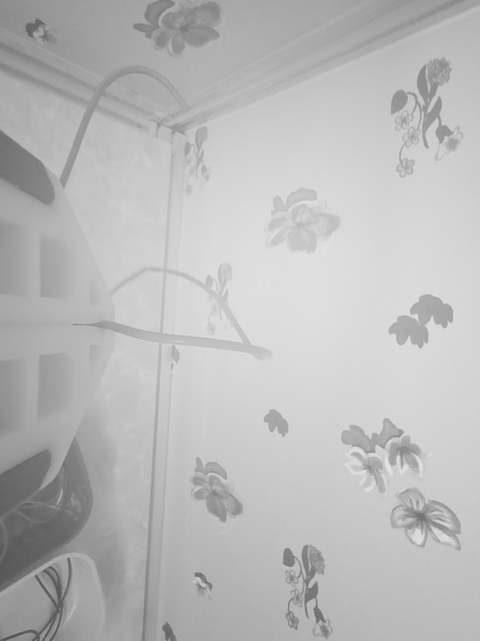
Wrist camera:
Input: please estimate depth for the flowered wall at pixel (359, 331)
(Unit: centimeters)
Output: 45.4
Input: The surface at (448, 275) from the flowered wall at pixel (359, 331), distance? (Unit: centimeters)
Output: 11.0
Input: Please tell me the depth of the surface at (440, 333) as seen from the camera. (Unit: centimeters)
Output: 39.4
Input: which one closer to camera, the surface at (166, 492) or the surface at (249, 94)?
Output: surface at (249, 94)
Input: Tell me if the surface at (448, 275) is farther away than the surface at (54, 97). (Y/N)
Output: N
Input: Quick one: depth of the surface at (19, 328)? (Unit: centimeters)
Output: 5.5
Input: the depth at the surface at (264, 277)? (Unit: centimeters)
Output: 55.4
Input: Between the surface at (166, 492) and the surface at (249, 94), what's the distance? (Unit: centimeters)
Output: 65.7
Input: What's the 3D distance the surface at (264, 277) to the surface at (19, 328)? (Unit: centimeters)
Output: 50.7
